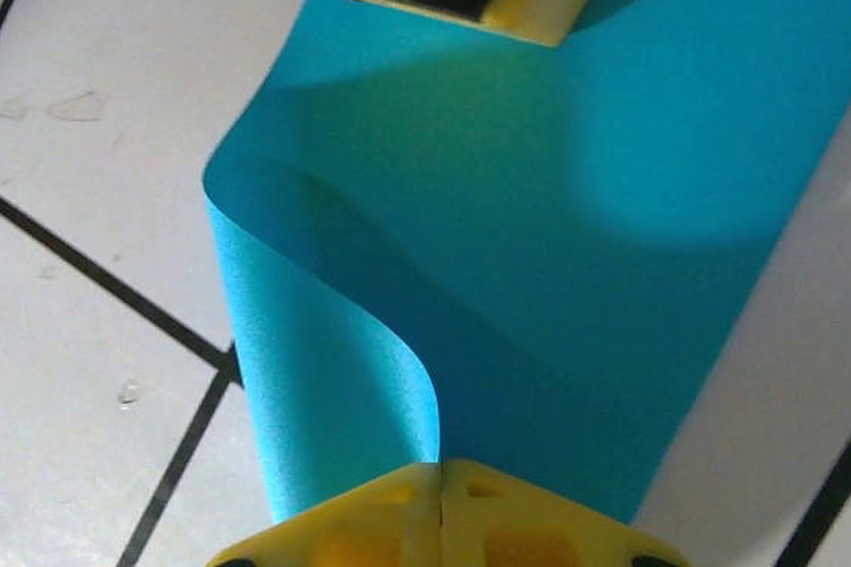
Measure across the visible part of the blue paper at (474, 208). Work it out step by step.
Physical span ≈ 9.9 cm
Opposite edges: (211, 208), (793, 208)
Span in pixels = 793 - 211 = 582 px
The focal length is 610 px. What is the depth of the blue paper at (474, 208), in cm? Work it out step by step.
Depth = focal length · physical span / span in pixels = 610 · 9.9 / 582 = 10.4 cm
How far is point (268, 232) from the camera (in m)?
0.11
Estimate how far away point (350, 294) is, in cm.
10.5
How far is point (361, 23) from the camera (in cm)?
11.3
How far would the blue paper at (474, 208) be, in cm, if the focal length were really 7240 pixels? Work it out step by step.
Depth = focal length · physical span / span in pixels = 7240 · 9.9 / 582 = 123.2 cm
